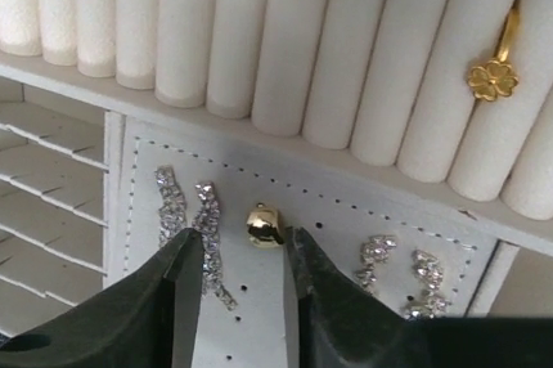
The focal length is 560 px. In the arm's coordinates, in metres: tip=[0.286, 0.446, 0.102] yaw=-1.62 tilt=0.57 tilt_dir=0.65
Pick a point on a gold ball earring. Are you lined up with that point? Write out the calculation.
Gold ball earring: pixel (264, 225)
Spot straight below the gripper: (247, 230)
Offset right in the image ≈ 0.005 m
Offset up in the image ≈ 0.002 m
Image right, in the arm's axes = (cos(yaw), sin(yaw)) = (cos(-1.62), sin(-1.62)) = (-0.049, -0.999)
Image up, in the arm's axes = (-sin(yaw), cos(yaw)) = (0.999, -0.049)
Move = offset right × image right + offset up × image up = 0.005 × (-0.049, -0.999) + 0.002 × (0.999, -0.049) = (0.002, -0.005) m
Target = tip + move = (0.286, 0.446) + (0.002, -0.005) = (0.288, 0.441) m
Length of the move = √(0.002² + (-0.005)²) = 0.005 m
Lined up (within 0.02 m)? 0.005 < 0.02, so yes
